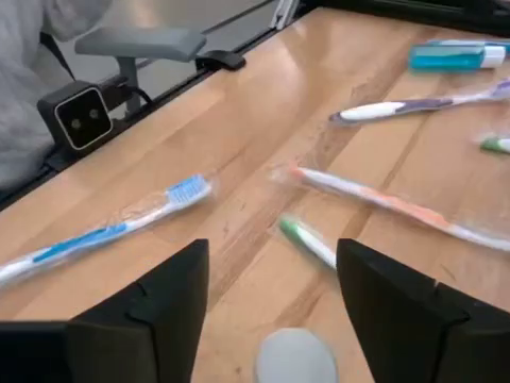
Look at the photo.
<question>When painting this scene from back to front, would the white cap near (494,52) be painted after the toothbrush near (191,190)?</question>
<answer>no</answer>
<question>If a waterline drawn on the image rose steadily from its bottom edge, which of the white cap near (494,52) or the toothbrush near (191,190) would it reach last?</question>
<answer>the white cap</answer>
<question>Gripper's leading side when heading for the white cap near (494,52), camera view: left or right?</question>
<answer>right</answer>
<question>In image coordinates where x increases rightward, what sign, positive or negative, does the horizontal displacement from the white cap near (494,52) to the toothbrush near (191,190) have?</question>
<answer>negative</answer>
<question>If you slide a sheet of paper up over the printed photo from its bottom edge, which of the white cap near (494,52) or the toothbrush near (191,190) gets hidden first?</question>
<answer>the toothbrush</answer>
